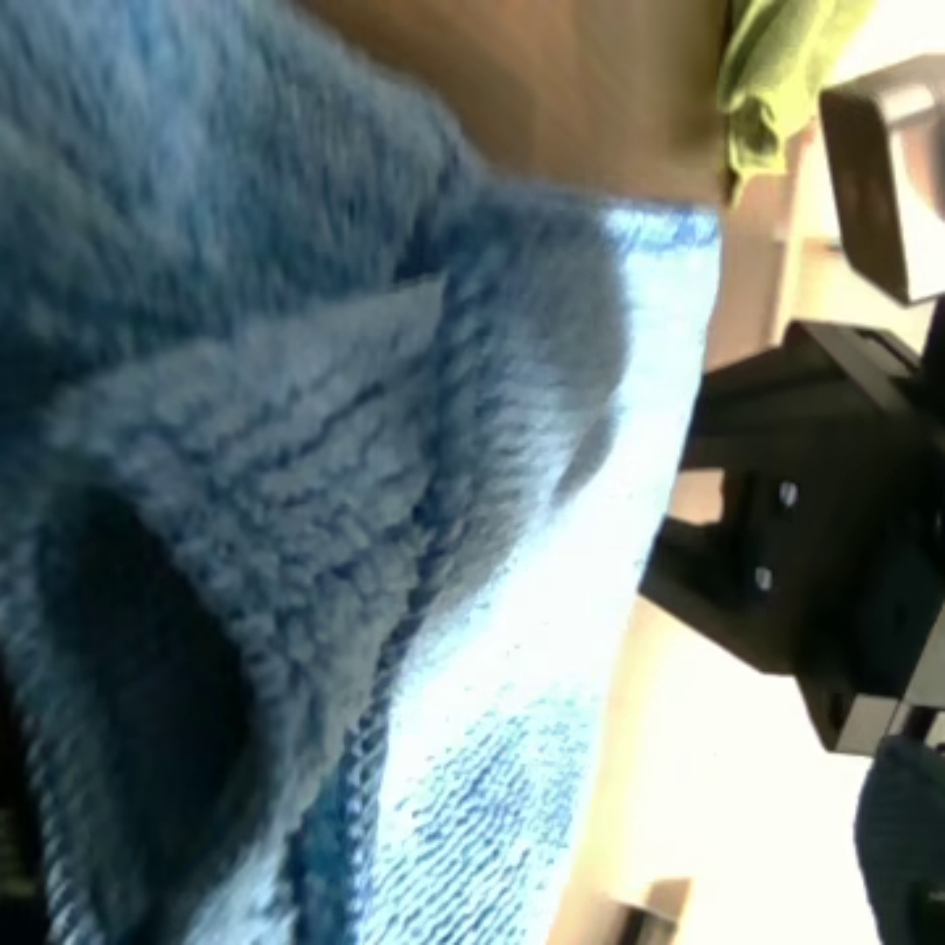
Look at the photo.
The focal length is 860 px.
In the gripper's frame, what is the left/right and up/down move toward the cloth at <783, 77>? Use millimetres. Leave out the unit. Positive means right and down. (149, -64)
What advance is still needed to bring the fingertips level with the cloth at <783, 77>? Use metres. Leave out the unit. 0.378
